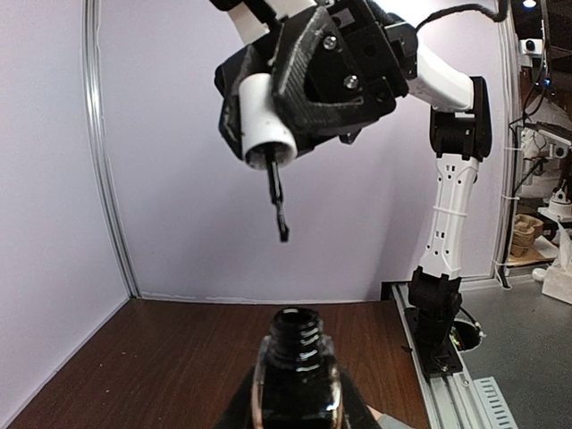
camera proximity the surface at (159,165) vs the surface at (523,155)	the surface at (523,155)
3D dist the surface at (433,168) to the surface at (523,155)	0.23 m
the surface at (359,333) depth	0.56 m
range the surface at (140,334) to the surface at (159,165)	0.41 m
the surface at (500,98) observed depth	0.54 m
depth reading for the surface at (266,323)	0.62 m
